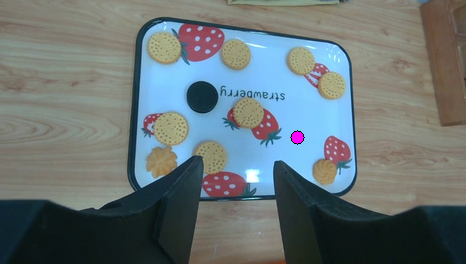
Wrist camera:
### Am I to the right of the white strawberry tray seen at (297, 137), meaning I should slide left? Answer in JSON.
{"answer": false}

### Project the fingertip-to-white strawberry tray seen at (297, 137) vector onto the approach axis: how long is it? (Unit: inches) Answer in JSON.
{"answer_in": 6.6}

